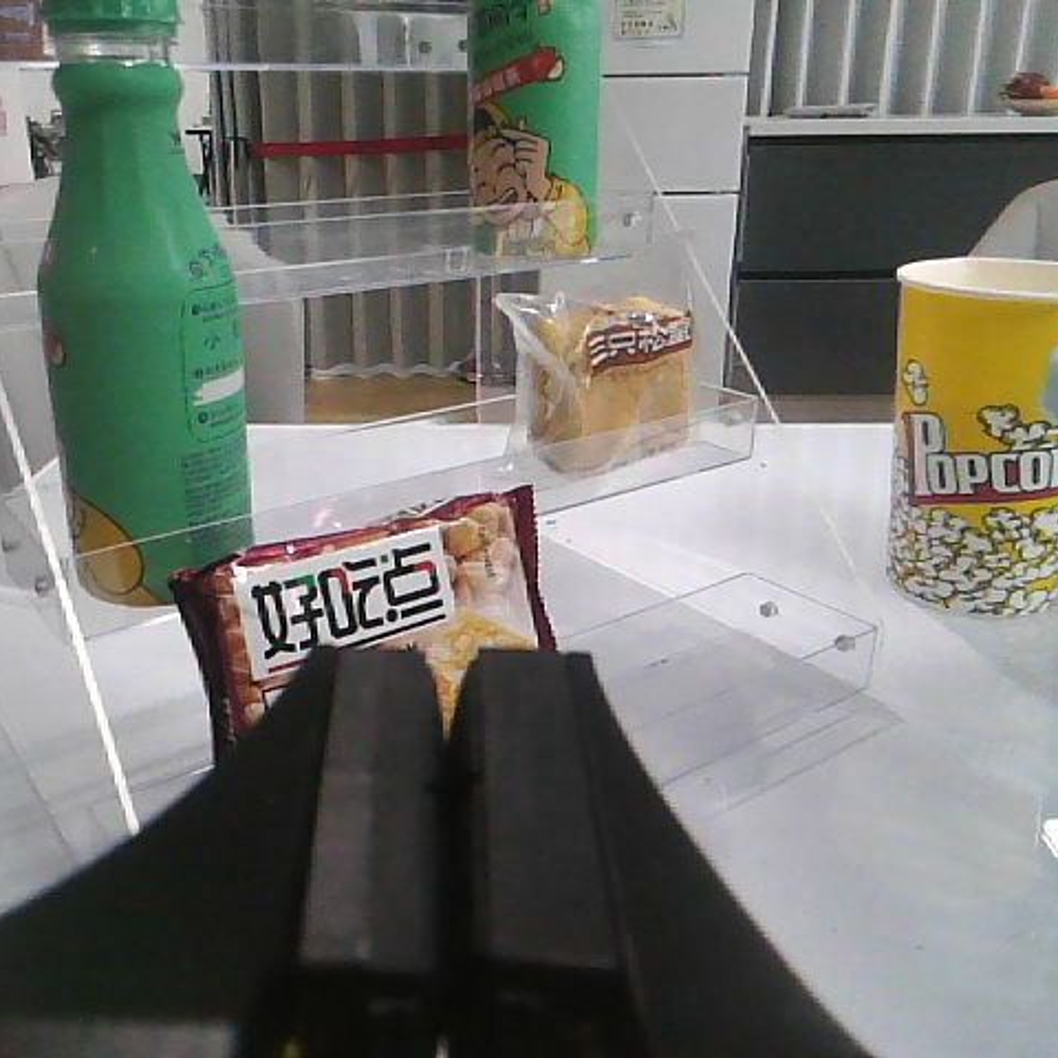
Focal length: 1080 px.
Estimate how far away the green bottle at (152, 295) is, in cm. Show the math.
Actual span ≈ 6.5 cm
Edge pixels: (38, 309), (235, 286)
Apparent span = √((235 − 38)² + (309 − 286)²) = 198 px
Depth = focal length × actual span / apparent span = 1080 × 6.5 / 198 = 35.5 cm
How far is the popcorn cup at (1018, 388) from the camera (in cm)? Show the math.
Actual span ≈ 19.7 cm
Edge pixels: (1003, 616), (1027, 260)
Apparent span = √((1027 − 1003)² + (616 − 260)²) = 357 px
Depth = focal length × actual span / apparent span = 1080 × 19.7 / 357 = 59.6 cm
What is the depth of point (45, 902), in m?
0.07
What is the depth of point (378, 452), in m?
0.87
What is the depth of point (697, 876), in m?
0.08
